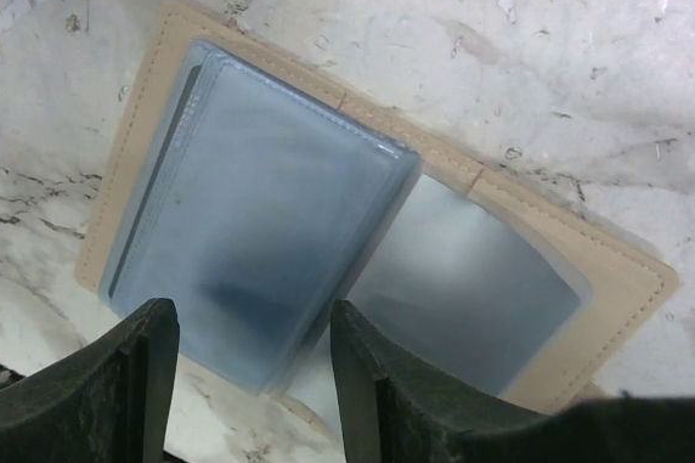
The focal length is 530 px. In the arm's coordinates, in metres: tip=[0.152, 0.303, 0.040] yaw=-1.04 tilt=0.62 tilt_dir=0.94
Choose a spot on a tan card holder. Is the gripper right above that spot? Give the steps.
Tan card holder: pixel (633, 283)
Where the gripper would land: (267, 291)
Offset right in the picture ~ 0.103 m
Offset up in the picture ~ 0.008 m
Picture right, in the arm's axes = (cos(yaw), sin(yaw)) = (cos(-1.04), sin(-1.04)) = (0.506, -0.862)
Picture up, in the arm's axes = (-sin(yaw), cos(yaw)) = (0.862, 0.506)
Move = offset right * picture right + offset up * picture up = 0.103 * (0.506, -0.862) + 0.008 * (0.862, 0.506) = (0.059, -0.085) m
Goal = tip + move = (0.152, 0.303) + (0.059, -0.085) = (0.211, 0.218) m
Distance to move = sqrt(0.059**2 + (-0.085)**2) = 0.103 m
Lined up (within 0.02 m)? 0.103 >= 0.02, so no
